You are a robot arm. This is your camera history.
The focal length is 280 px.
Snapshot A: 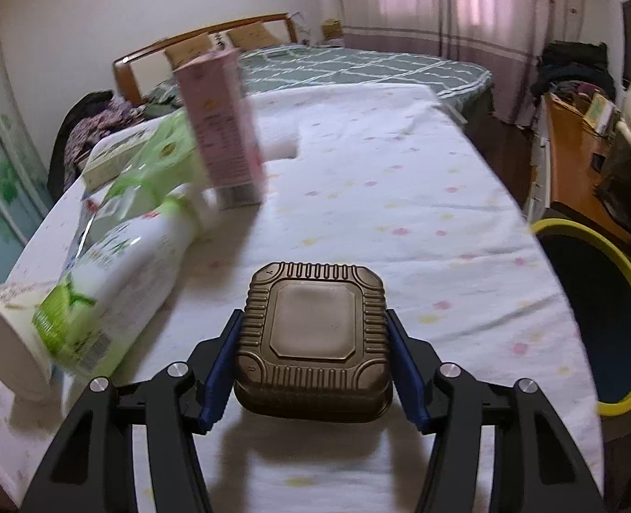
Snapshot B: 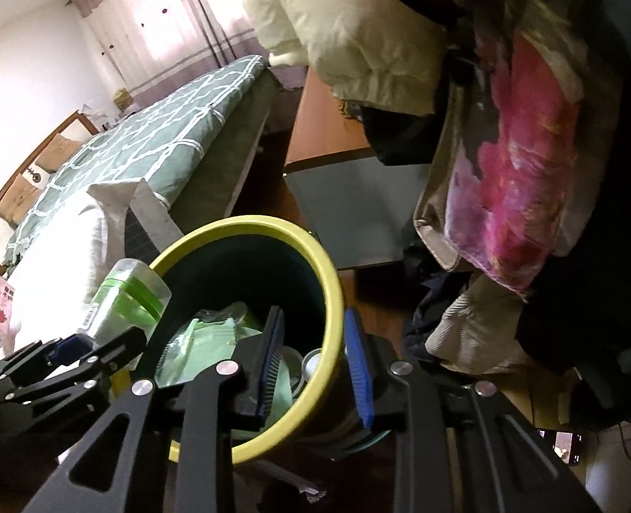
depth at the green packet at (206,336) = 26.6 cm
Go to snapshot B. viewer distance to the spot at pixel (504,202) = 11.8 cm
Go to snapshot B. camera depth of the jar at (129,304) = 16.2 cm
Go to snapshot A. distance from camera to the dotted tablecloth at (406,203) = 20.7 cm
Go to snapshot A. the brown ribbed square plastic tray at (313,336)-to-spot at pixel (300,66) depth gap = 147.7 cm
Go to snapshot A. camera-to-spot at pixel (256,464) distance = 10.0 cm
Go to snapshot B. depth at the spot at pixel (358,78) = 16.4 cm
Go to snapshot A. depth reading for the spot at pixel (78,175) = 135.2 cm
